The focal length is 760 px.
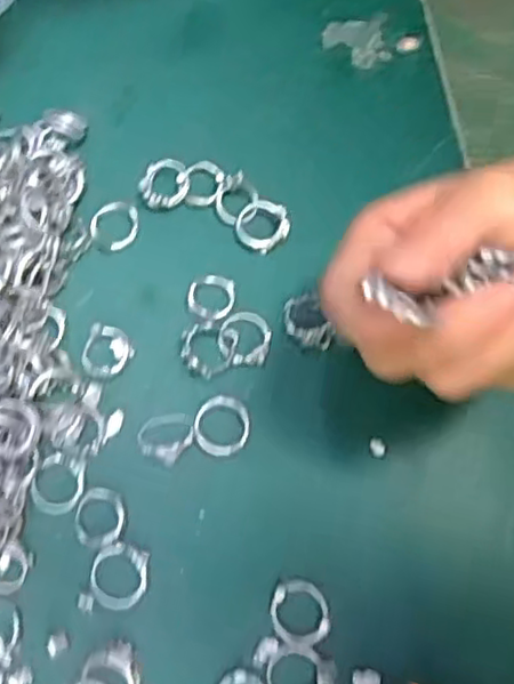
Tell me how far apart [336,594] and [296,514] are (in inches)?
1.21

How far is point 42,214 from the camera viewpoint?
0.314m

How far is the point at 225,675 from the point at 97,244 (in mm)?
179

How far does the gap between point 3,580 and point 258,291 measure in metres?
0.155

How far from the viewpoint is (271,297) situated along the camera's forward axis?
33.1 centimetres

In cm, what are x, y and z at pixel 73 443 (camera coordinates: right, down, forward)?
(-7.5, 4.0, 30.2)

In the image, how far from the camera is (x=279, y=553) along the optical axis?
29.8 cm

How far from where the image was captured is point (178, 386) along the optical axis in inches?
12.43

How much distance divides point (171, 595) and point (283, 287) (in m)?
0.132

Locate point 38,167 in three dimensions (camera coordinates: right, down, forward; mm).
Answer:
(-97, -78, 321)

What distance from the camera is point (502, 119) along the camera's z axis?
1.189m

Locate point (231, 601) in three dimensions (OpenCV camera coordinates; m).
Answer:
(-0.012, 0.094, 0.290)

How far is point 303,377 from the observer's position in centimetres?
31.7

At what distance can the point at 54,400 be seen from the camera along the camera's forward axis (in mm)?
310

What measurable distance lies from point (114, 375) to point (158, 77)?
0.160 m

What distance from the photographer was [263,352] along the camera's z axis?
1.046 ft

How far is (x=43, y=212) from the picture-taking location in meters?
0.314
